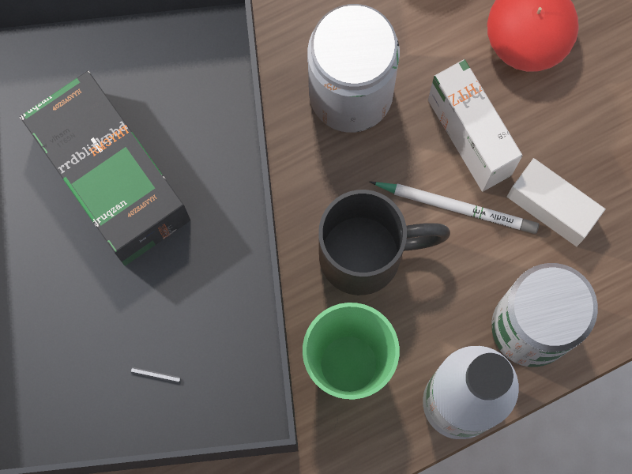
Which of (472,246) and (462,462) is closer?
(472,246)

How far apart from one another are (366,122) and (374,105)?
0.145 ft

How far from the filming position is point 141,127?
4.239ft

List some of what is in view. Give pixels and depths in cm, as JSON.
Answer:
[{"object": "mug", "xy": [369, 241], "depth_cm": 127.3}, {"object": "bottle", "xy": [470, 393], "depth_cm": 104.9}]

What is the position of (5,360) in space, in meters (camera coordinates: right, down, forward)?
(-0.250, 0.100, 1.258)

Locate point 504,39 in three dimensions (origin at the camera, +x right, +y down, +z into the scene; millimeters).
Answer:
(151, -158, 1252)

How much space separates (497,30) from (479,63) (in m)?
0.05

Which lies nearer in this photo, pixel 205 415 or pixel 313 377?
pixel 313 377

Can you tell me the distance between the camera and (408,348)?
1.26m

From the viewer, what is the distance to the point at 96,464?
1.13m

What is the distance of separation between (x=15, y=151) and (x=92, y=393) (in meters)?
0.21

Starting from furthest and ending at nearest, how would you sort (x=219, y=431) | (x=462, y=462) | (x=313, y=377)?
(x=462, y=462) → (x=219, y=431) → (x=313, y=377)

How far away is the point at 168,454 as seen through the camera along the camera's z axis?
44.40 inches

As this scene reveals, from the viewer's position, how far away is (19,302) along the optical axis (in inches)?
49.85

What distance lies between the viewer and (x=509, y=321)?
115.4cm

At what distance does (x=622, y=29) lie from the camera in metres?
1.31

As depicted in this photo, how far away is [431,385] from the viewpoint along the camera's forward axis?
1.16 meters

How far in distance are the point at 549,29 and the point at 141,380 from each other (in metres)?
0.43
